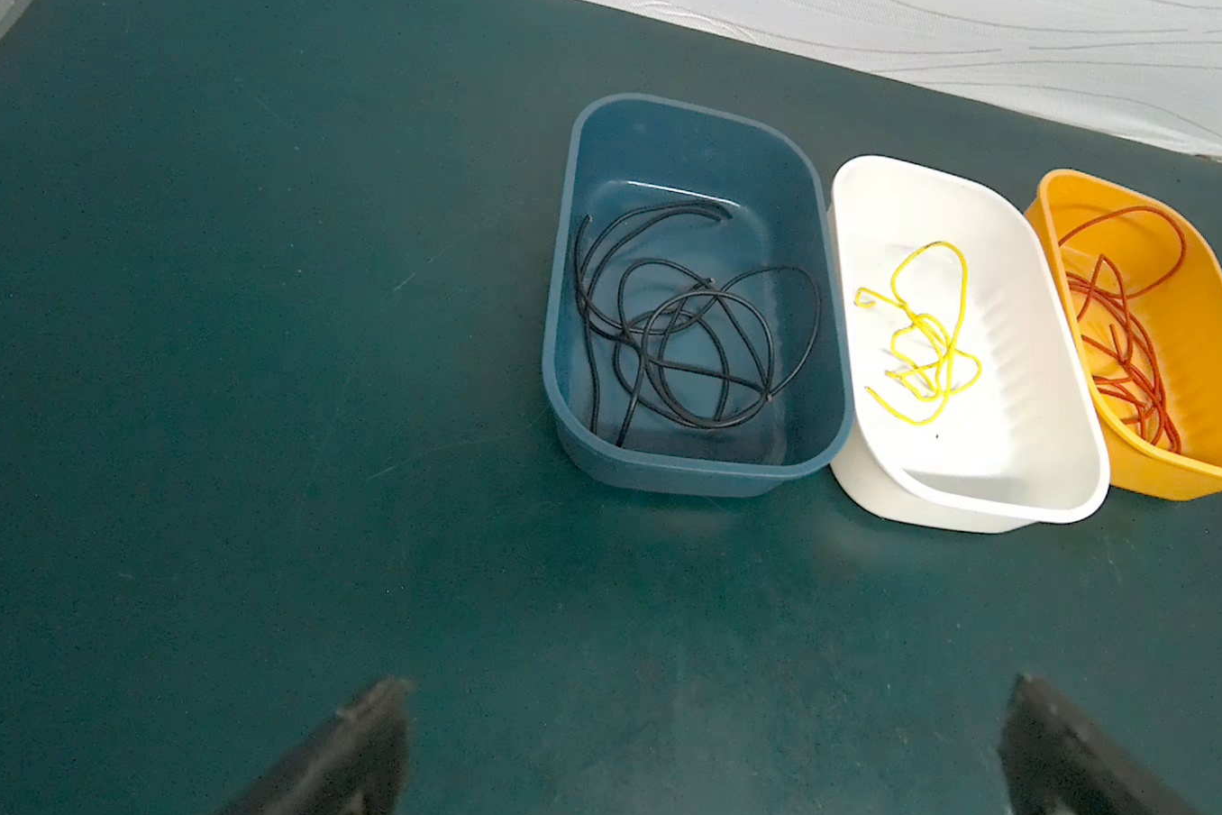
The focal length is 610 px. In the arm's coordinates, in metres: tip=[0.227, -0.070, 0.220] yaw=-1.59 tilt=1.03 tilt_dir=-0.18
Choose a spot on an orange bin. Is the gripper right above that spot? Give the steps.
Orange bin: pixel (1204, 480)
Going straight down, the gripper lands at: (573, 753)
Error right in the picture ≈ 0.376 m
Error up in the picture ≈ 0.136 m
Picture right, in the arm's axes = (cos(yaw), sin(yaw)) = (cos(-1.59), sin(-1.59)) = (-0.019, -1.000)
Picture up, in the arm's axes = (-sin(yaw), cos(yaw)) = (1.000, -0.019)
Move = error right × picture right + error up × picture up = 0.376 × (-0.019, -1.000) + 0.136 × (1.000, -0.019) = (0.129, -0.379) m
Target = tip + move = (0.227, -0.070) + (0.129, -0.379) = (0.356, -0.449) m
Length of the move = √(0.129² + (-0.379)²) = 0.400 m
Lined up (within 0.02 m)? 0.400 ≥ 0.02, so no
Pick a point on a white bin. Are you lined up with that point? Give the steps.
White bin: pixel (970, 508)
Going straight down, the gripper lands at: (573, 753)
Error right in the picture ≈ 0.186 m
Error up in the picture ≈ 0.100 m
Picture right, in the arm's axes = (cos(yaw), sin(yaw)) = (cos(-1.59), sin(-1.59)) = (-0.019, -1.000)
Picture up, in the arm's axes = (-sin(yaw), cos(yaw)) = (1.000, -0.019)
Move = error right × picture right + error up × picture up = 0.186 × (-0.019, -1.000) + 0.100 × (1.000, -0.019) = (0.096, -0.188) m
Target = tip + move = (0.227, -0.070) + (0.096, -0.188) = (0.323, -0.258) m
Length of the move = √(0.096² + (-0.188)²) = 0.211 m
Lined up (within 0.02 m)? 0.211 ≥ 0.02, so no
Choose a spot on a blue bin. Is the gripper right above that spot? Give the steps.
Blue bin: pixel (690, 475)
Going straight down, the gripper lands at: (573, 753)
Error right in the picture ≈ 0.040 m
Error up in the picture ≈ 0.106 m
Picture right, in the arm's axes = (cos(yaw), sin(yaw)) = (cos(-1.59), sin(-1.59)) = (-0.019, -1.000)
Picture up, in the arm's axes = (-sin(yaw), cos(yaw)) = (1.000, -0.019)
Move = error right × picture right + error up × picture up = 0.040 × (-0.019, -1.000) + 0.106 × (1.000, -0.019) = (0.105, -0.042) m
Target = tip + move = (0.227, -0.070) + (0.105, -0.042) = (0.332, -0.112) m
Length of the move = √(0.105² + (-0.042)²) = 0.113 m
Lined up (within 0.02 m)? 0.113 ≥ 0.02, so no
